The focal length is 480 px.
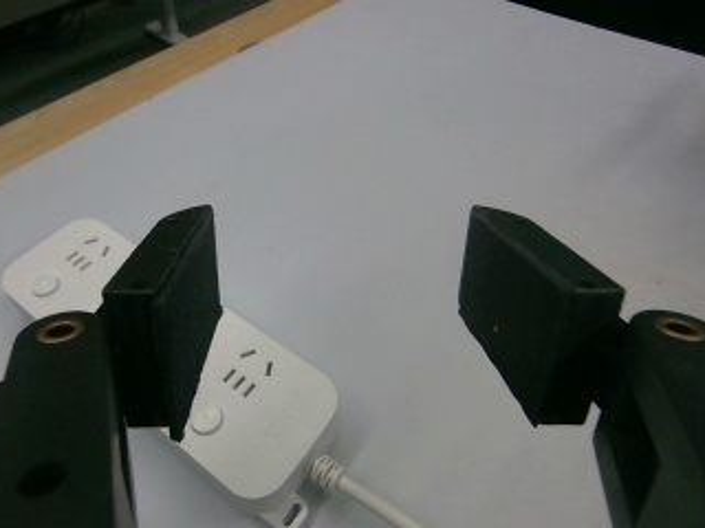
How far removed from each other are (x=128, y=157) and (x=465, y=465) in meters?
0.330

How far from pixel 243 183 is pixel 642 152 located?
31.9 cm

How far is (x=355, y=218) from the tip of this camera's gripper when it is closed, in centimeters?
23.7

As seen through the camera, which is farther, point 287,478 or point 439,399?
point 439,399

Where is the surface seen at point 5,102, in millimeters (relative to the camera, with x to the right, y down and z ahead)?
(-1120, -524, 1437)

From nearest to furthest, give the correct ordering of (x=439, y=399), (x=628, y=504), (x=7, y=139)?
(x=628, y=504) → (x=439, y=399) → (x=7, y=139)

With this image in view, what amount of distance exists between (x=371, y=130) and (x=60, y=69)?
5.431ft

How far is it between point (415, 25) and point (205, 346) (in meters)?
0.527

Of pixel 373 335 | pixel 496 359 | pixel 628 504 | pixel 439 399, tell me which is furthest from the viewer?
pixel 373 335

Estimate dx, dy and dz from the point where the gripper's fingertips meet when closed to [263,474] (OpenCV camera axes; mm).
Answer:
(-33, 95, 94)

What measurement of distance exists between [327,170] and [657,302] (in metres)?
0.237

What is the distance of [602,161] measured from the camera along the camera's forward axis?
0.394 metres

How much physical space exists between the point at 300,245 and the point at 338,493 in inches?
6.25

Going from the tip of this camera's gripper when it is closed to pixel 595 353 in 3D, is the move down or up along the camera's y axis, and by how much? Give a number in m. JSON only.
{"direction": "down", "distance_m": 0.019}

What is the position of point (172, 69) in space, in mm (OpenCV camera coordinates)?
(-191, -207, 490)

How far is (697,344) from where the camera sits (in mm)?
73

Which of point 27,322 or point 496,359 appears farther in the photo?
point 27,322

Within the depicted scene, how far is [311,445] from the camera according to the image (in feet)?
0.692

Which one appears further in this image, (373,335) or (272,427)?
(373,335)

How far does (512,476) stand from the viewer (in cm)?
23.8

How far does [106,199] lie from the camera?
343 millimetres

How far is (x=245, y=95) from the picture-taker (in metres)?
0.433

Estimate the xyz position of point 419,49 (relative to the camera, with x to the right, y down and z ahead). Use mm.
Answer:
(68, -220, 498)

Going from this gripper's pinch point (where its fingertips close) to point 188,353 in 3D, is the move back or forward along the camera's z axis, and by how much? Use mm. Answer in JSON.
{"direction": "back", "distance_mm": 22}

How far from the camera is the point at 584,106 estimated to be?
1.449 ft

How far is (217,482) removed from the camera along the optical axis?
0.675ft

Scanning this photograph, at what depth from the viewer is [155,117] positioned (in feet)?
1.335
